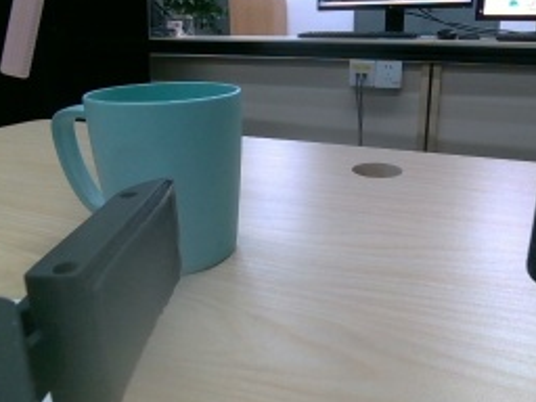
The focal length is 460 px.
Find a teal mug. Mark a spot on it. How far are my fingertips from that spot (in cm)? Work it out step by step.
Where the fingertips would meet: pixel (351, 208), depth ≈ 11.2 cm
Teal mug: pixel (164, 126), depth ≈ 22.4 cm
Ahead = object depth − fingertip depth = 22.4 − 11.2 = 11.2 cm
Right of the fingertips ≈ -8.3 cm
Down from the fingertips ≈ -3.2 cm
Total distance = √(ahead² + right² + down²) = √(11.2² + (-8.3)² + (-3.2)²) = 14.3 cm
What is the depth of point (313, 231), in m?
0.32
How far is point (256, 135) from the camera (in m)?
1.66
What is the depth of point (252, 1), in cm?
385.2
